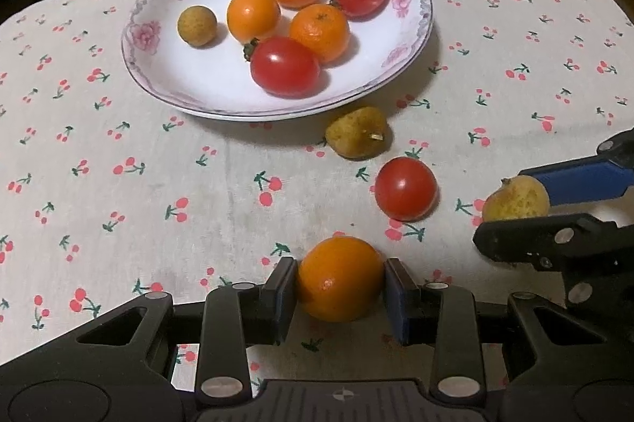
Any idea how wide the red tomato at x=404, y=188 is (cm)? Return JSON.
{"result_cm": 2.9}

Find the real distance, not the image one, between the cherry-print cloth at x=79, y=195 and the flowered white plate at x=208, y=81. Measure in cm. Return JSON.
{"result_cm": 9.9}

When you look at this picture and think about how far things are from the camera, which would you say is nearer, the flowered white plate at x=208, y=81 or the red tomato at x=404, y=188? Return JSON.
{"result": "red tomato"}

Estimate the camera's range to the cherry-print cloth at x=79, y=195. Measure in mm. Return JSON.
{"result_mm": 189}

